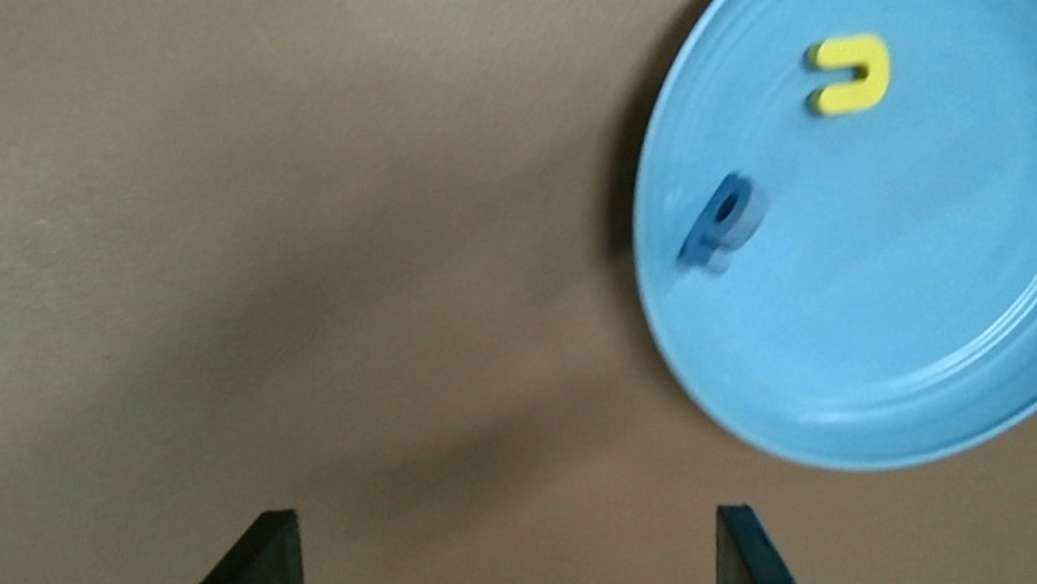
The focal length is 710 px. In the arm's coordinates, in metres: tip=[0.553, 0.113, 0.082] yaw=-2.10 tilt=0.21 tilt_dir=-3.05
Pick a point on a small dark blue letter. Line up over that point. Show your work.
Small dark blue letter: at (721, 224)
Going straight down, the gripper lands at: (492, 363)
Gap right in the image ≈ 0.073 m
Gap up in the image ≈ 0.051 m
Image right, in the arm's axes = (cos(yaw), sin(yaw)) = (cos(-2.10), sin(-2.10)) = (-0.505, -0.863)
Image up, in the arm's axes = (-sin(yaw), cos(yaw)) = (0.863, -0.505)
Move = gap right · image right + gap up · image up = 0.073 · (-0.505, -0.863) + 0.051 · (0.863, -0.505) = (0.007, -0.089) m
Target = tip + move = (0.553, 0.113) + (0.007, -0.089) = (0.560, 0.024) m
Distance to move = √(0.007² + (-0.089)²) = 0.089 m
Lined up to begin with (within 0.02 m)? 0.089 ≥ 0.02, so no
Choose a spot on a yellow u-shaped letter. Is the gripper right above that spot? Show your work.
Yellow u-shaped letter: at (877, 73)
Going straight down, the gripper lands at: (492, 363)
Gap right in the image ≈ 0.127 m
Gap up in the image ≈ 0.096 m
Image right, in the arm's axes = (cos(yaw), sin(yaw)) = (cos(-2.10), sin(-2.10)) = (-0.505, -0.863)
Image up, in the arm's axes = (-sin(yaw), cos(yaw)) = (0.863, -0.505)
Move = gap right · image right + gap up · image up = 0.127 · (-0.505, -0.863) + 0.096 · (0.863, -0.505) = (0.019, -0.158) m
Target = tip + move = (0.553, 0.113) + (0.019, -0.158) = (0.572, -0.045) m
Distance to move = √(0.019² + (-0.158)²) = 0.159 m
Lined up (within 0.02 m)? 0.159 ≥ 0.02, so no
